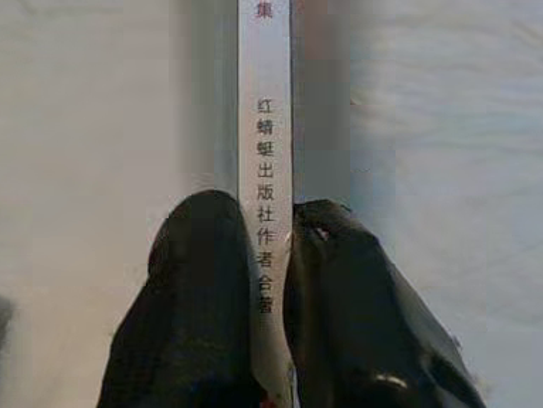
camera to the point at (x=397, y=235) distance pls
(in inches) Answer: 12.4 in
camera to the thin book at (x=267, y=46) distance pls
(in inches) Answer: 3.6 in
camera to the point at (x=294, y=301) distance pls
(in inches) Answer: 3.4 in
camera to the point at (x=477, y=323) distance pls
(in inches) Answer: 10.7 in
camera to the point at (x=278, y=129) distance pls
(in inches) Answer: 3.6 in
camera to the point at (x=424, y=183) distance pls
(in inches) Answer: 13.2 in
